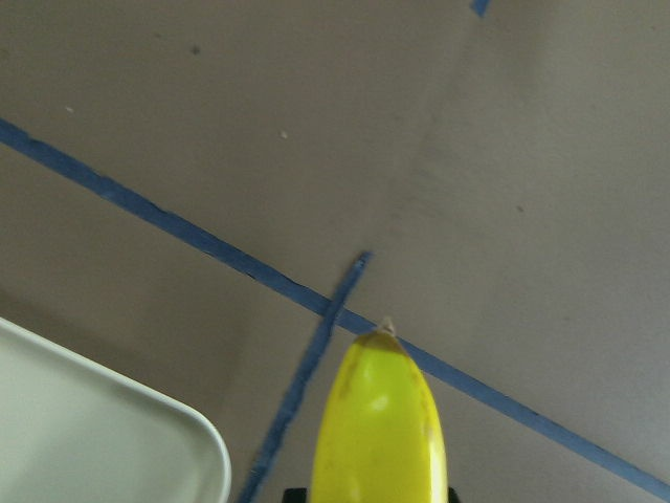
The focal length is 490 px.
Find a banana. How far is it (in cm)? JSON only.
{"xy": [380, 444], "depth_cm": 13.5}
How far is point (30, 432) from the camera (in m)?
0.22
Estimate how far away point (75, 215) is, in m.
0.23
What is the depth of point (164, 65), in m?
0.25
